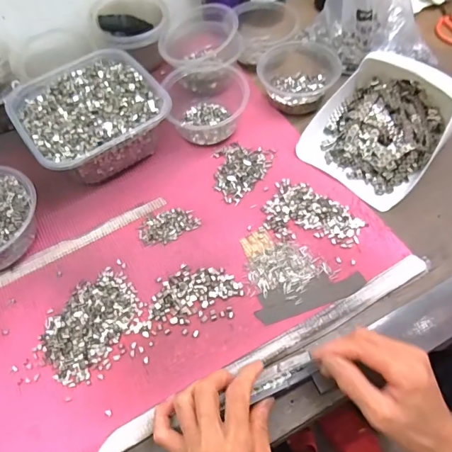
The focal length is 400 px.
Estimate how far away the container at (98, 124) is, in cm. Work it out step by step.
Endpoints: (29, 150), (159, 84)
Physical size ≈ 19.5 cm
Size in the image = √((159 - 29)² + (150 - 84)²) = 146 px
Distance = focal length · physical size / size in the image = 400 · 19.5 / 146 = 53.4 cm
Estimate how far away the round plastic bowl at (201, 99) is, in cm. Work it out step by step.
Endpoints: (162, 86), (249, 86)
Physical size ≈ 12.0 cm
Size in the image = 249 - 162 = 87 px
Distance = focal length · physical size / size in the image = 400 · 12.0 / 87 = 55.2 cm
